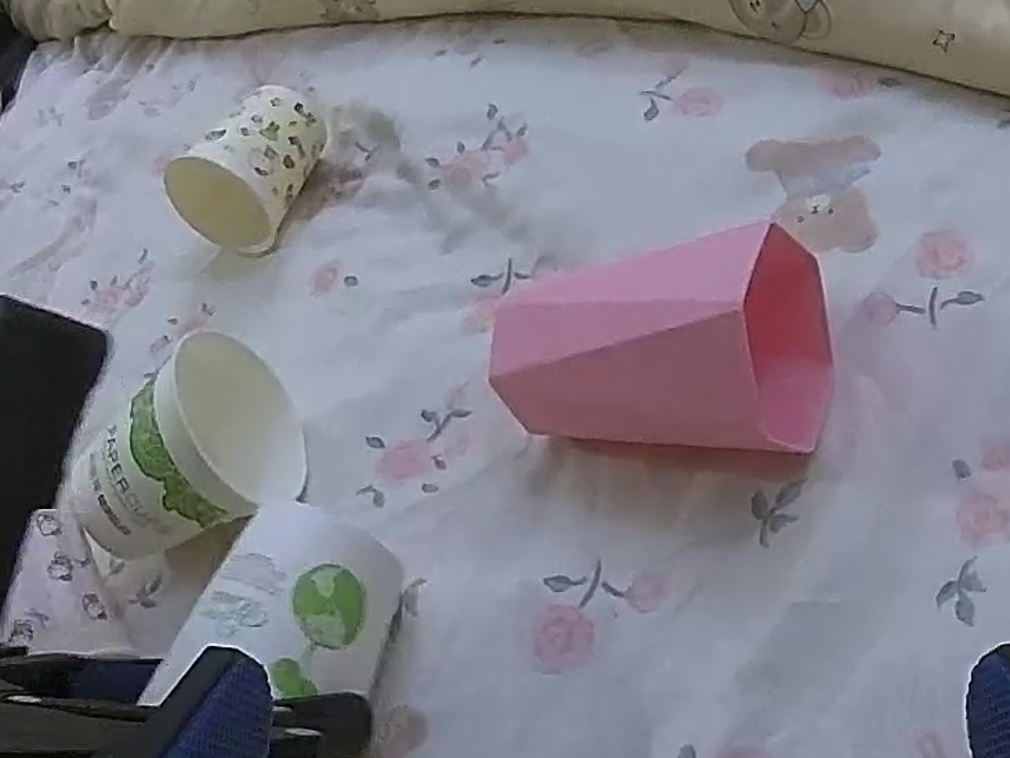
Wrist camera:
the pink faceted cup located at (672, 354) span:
11 cm.
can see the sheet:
True.
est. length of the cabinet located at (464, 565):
Not in view.
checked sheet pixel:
Not in view.
